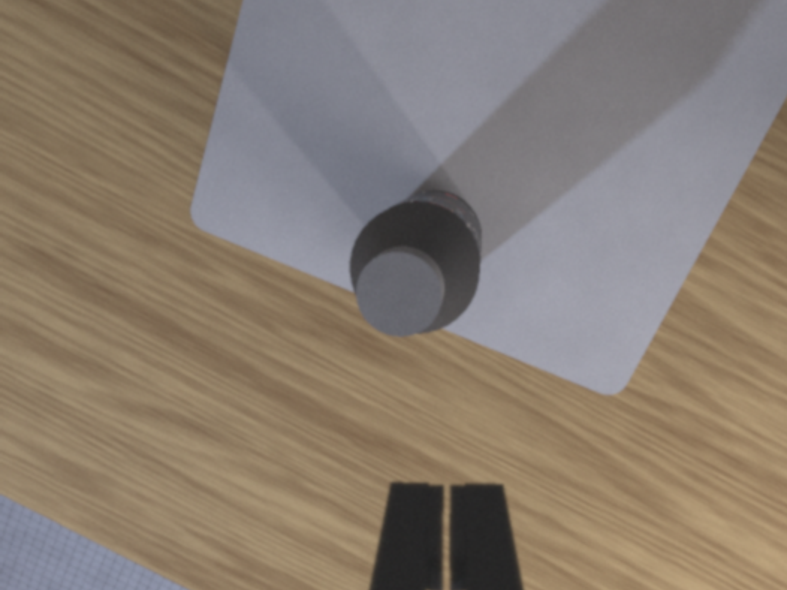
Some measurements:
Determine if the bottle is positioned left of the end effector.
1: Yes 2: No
1
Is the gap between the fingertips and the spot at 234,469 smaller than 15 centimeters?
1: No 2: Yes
1
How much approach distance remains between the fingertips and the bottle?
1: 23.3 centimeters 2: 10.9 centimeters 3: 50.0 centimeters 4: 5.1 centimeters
2
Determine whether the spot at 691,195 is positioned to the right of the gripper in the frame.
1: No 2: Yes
2
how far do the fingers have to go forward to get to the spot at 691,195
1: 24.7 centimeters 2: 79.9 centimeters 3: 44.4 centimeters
1
